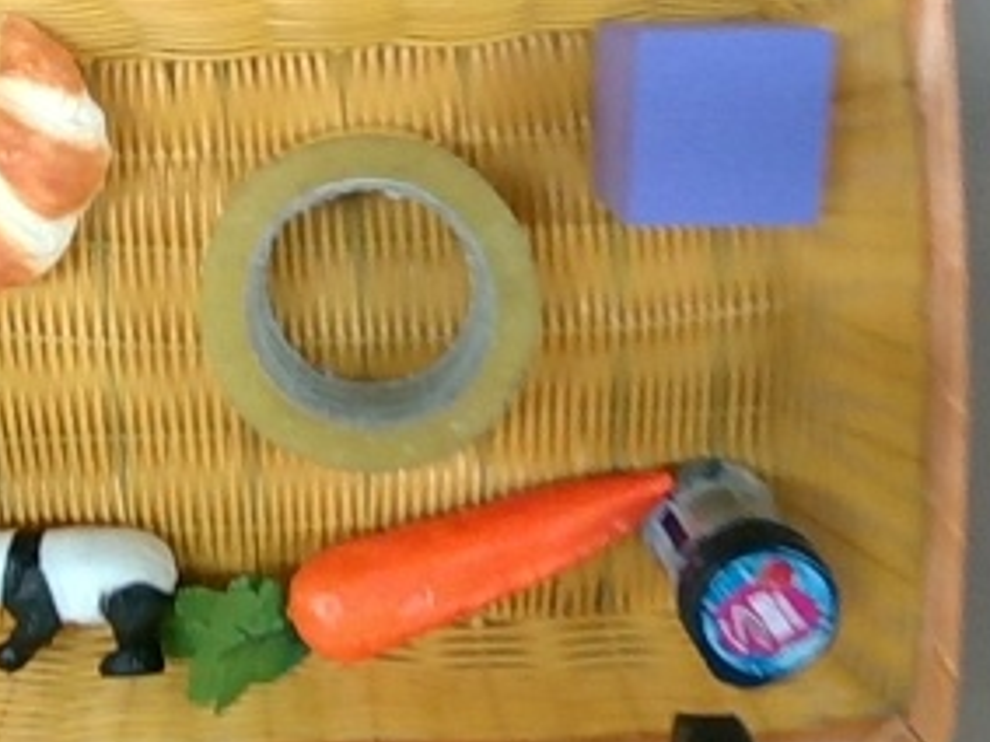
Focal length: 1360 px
Suppose the image is cut down the middle and the two halves trade places. Would the tape then sit in the right-hand half?
Answer:
yes
Would the tape be cut away before the middle if you cropped the photo bit by bit from its left side?
Answer:
yes
